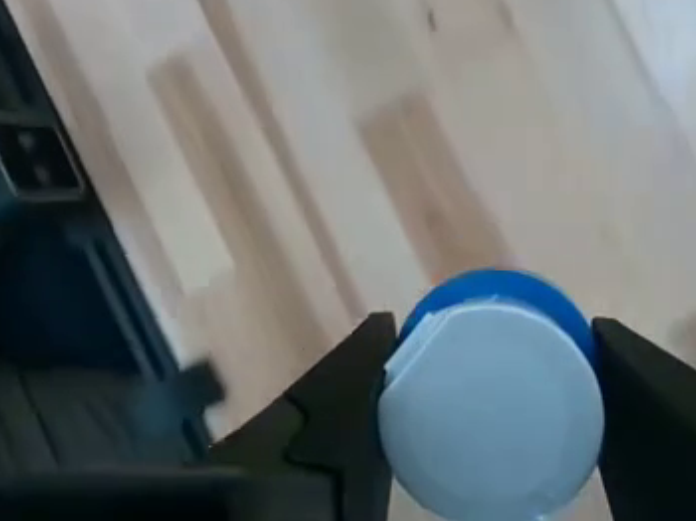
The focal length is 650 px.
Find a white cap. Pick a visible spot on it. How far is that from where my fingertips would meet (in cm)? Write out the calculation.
Where the fingertips would meet: at (493, 342), depth ≈ 10.9 cm
White cap: at (492, 402), depth ≈ 7.6 cm
Ahead = object depth − fingertip depth = 7.6 − 10.9 = -3.3 cm
Right of the fingertips ≈ -0.3 cm
Down from the fingertips ≈ 0.1 cm
Total distance = √(ahead² + right² + down²) = √((-3.3)² + (-0.3)² + 0.1²) = 3.3 cm
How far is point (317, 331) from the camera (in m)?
0.324
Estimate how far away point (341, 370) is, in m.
0.082
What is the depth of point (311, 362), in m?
0.326
